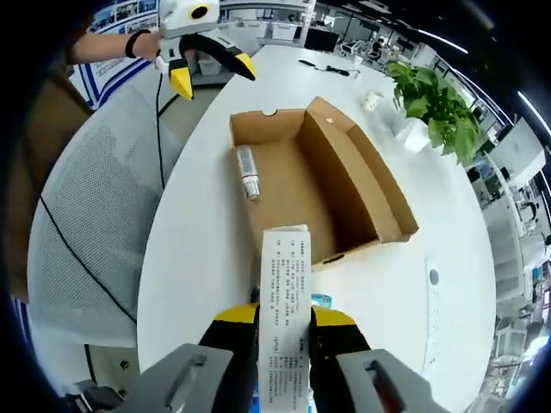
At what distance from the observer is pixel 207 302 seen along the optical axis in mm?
234

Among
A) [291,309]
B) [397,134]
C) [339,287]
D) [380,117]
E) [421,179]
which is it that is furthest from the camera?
[380,117]

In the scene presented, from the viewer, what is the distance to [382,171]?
0.343m

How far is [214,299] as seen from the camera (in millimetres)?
238

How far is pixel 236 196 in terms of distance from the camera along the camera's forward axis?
31.2 centimetres

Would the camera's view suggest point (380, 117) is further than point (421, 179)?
Yes

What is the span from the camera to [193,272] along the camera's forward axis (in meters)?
0.249

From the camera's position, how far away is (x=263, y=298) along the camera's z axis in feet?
0.288

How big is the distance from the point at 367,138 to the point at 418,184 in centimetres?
22.1

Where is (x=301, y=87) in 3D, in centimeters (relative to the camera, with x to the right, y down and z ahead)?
(6.5, -50.0, 53.7)

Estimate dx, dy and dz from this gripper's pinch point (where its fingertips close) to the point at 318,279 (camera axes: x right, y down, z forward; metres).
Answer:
(0.043, 0.035, 0.146)

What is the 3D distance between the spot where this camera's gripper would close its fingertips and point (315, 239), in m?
0.175

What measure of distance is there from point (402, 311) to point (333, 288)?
163 mm

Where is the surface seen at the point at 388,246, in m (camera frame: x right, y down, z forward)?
(0.206, 0.049, 0.316)

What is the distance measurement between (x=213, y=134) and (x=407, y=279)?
532 mm

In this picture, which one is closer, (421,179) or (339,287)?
(339,287)

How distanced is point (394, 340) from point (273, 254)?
326 millimetres

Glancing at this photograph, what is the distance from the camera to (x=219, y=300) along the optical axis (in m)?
0.239

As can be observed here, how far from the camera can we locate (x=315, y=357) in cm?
6.6

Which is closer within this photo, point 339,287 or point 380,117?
point 339,287

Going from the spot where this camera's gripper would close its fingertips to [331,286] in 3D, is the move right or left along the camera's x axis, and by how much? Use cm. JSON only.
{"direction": "right", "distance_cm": 6.5}

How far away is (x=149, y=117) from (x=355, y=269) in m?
0.491

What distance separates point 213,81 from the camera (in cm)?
162.4

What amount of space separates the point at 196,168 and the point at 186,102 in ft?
6.864

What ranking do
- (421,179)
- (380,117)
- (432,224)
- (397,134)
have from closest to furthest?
(432,224) → (421,179) → (397,134) → (380,117)

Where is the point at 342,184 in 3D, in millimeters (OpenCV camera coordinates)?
(93, -60, 278)

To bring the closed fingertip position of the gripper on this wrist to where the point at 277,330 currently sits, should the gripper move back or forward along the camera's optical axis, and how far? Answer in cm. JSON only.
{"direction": "back", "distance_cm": 4.8}
